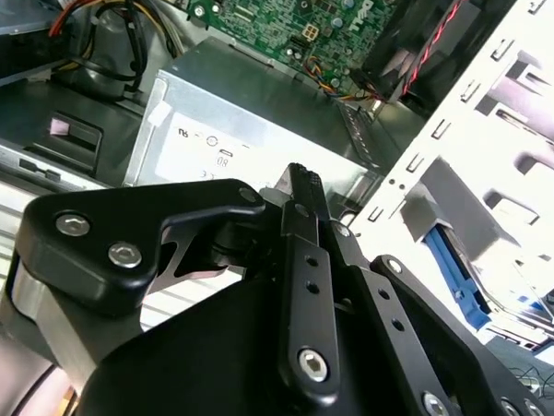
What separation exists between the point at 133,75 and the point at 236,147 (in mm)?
190

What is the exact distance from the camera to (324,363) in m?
0.065

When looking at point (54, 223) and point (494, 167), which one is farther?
point (494, 167)

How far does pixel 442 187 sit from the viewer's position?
0.359m

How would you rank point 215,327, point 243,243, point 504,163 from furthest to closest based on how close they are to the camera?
point 504,163, point 243,243, point 215,327

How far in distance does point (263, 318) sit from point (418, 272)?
1.421 feet

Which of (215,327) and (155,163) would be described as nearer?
(215,327)

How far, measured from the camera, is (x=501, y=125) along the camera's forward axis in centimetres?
35.6

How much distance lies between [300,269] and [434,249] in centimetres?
31.8

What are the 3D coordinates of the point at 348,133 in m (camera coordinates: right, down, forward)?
(0.053, -0.055, 0.269)

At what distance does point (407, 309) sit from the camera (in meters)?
0.107

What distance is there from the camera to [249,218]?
4.34 inches

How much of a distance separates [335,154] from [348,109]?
0.445ft

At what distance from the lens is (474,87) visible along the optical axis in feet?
0.584

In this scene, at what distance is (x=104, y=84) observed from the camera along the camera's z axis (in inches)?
13.43

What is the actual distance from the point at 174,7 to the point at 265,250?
0.277 m

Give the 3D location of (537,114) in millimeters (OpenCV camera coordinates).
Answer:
(249, -89, 349)

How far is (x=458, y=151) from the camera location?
37.2 cm

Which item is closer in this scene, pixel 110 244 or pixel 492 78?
pixel 110 244

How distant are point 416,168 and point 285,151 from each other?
0.242 ft

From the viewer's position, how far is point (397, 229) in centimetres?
43.1

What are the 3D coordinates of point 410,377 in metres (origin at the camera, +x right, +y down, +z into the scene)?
(0.025, 0.032, 0.069)

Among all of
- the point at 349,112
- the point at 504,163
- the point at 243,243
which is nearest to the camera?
the point at 243,243
